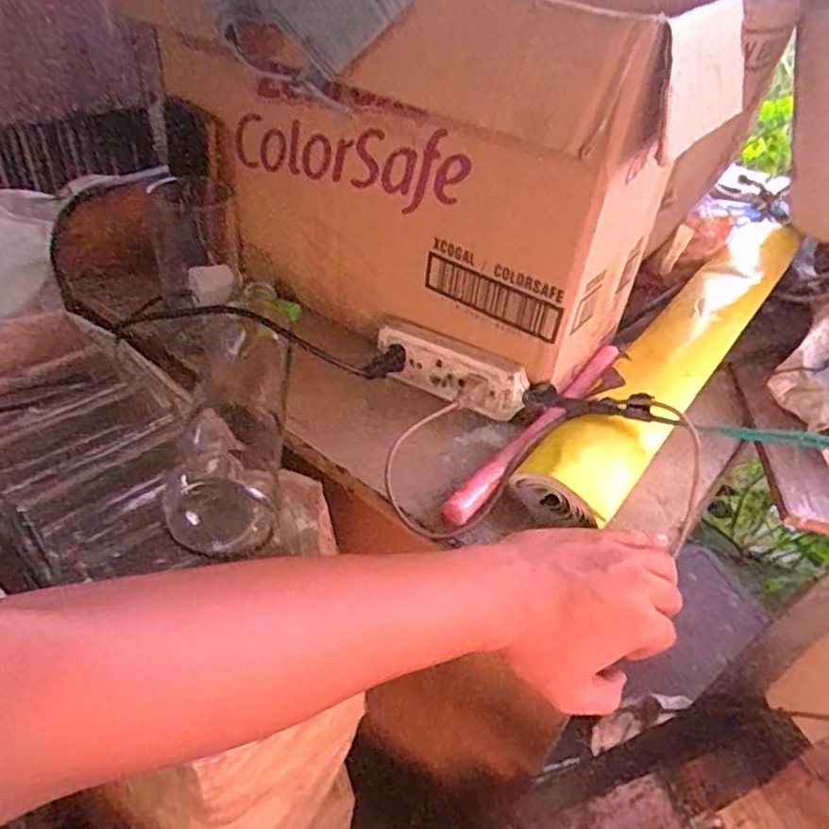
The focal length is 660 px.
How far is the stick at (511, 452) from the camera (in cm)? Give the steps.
Opposite edges: (619, 349), (446, 522)
True size ≈ 20.3 cm
Size in the image = sqrt((619 - 446)^2 + (522 - 349)^2) = 245 px
Distance = focal length * true size / size in the image = 660 * 20.3 / 245 = 54.7 cm
